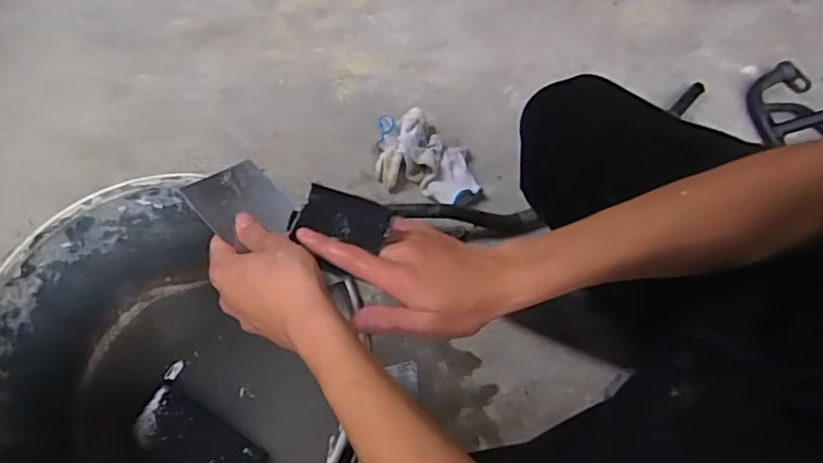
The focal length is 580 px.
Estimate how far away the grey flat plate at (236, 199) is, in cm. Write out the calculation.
Edges: (181, 188), (294, 212)
Real span ~ 9.4 cm
Apparent span = sqrt((294 - 181)**2 + (212 - 188)**2) = 116 px
Distance = focal length * real span / apparent span = 580 * 9.4 / 116 = 47.0 cm
